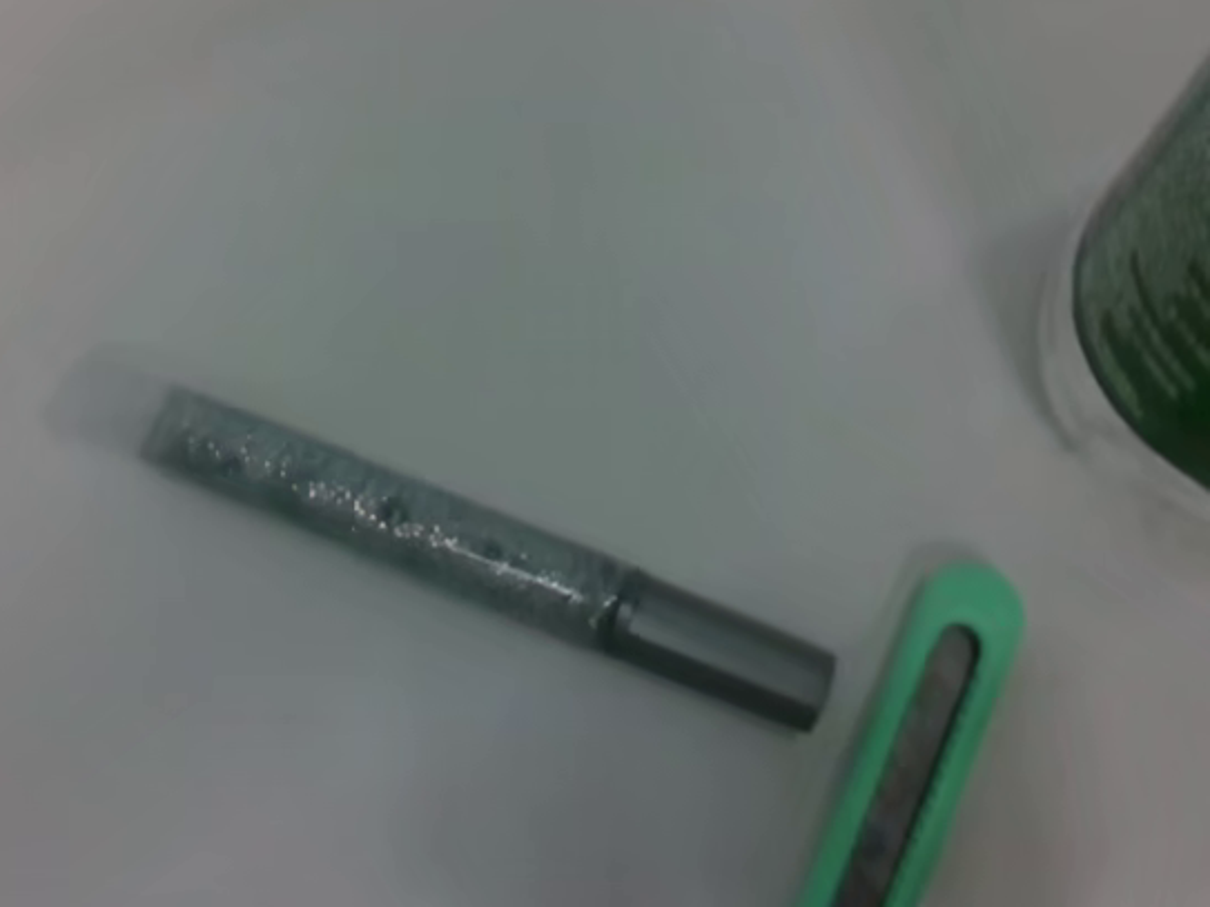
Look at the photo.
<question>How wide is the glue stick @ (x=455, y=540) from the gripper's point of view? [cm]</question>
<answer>1.4cm wide.</answer>
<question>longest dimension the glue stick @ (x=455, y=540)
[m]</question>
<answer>Around 0.114m, longest side.</answer>
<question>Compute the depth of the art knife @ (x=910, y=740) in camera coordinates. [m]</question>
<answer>It's roughly 0.200m from the lens.</answer>
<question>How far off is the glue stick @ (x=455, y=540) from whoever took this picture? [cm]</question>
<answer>Estimated at 20.8cm.</answer>
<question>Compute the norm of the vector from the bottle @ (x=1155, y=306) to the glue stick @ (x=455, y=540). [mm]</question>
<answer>Roughly 103mm in a straight line.</answer>
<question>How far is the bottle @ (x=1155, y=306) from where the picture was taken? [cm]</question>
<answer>Maybe 16.6cm.</answer>
